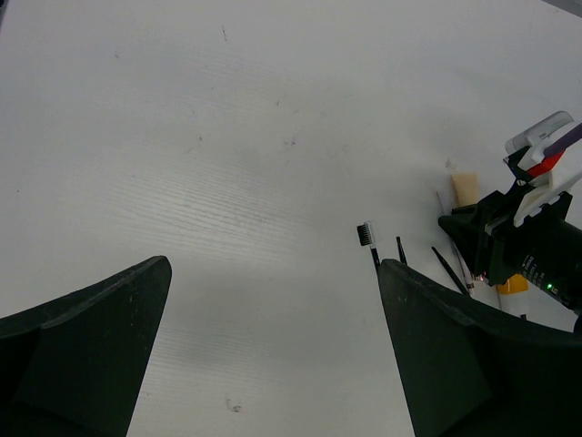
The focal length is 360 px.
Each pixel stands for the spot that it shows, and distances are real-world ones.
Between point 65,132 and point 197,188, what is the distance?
129 millimetres

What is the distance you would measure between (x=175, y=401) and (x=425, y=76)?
0.442 meters

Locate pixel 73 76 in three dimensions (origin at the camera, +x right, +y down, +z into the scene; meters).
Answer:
(-0.200, -0.137, 0.328)

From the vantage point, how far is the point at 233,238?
1.156ft

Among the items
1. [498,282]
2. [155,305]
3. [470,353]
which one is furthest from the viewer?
[498,282]

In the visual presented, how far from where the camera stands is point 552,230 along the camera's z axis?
0.909 feet

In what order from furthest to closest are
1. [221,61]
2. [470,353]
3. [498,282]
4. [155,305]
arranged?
[221,61] → [498,282] → [155,305] → [470,353]

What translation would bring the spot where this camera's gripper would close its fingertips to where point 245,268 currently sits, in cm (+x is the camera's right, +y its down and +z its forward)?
(-3.6, 2.7, 20.4)

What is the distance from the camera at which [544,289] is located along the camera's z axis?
28.5 cm

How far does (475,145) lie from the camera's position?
0.426 meters

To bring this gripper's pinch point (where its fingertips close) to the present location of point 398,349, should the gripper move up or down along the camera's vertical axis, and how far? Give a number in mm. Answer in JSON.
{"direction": "down", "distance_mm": 27}

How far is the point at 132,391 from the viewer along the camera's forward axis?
116 millimetres

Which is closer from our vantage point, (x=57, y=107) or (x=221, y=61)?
(x=57, y=107)

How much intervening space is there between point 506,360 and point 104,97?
37.2 centimetres

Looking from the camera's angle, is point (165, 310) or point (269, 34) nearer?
point (165, 310)

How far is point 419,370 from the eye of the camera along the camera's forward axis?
4.15 inches

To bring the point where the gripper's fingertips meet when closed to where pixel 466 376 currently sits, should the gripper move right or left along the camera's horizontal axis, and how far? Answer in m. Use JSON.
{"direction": "right", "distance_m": 0.045}

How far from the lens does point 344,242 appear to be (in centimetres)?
37.9

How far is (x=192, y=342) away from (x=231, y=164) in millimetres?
177

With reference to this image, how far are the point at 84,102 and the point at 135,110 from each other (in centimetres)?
4.6

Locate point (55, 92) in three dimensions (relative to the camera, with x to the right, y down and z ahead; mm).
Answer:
(-214, -121, 323)

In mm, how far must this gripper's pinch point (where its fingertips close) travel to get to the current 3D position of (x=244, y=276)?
210

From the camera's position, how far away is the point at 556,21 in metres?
0.470

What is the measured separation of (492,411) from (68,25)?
0.422m

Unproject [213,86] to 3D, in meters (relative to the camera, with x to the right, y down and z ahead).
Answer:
(-0.075, -0.138, 0.357)

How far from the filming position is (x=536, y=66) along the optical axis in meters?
0.457
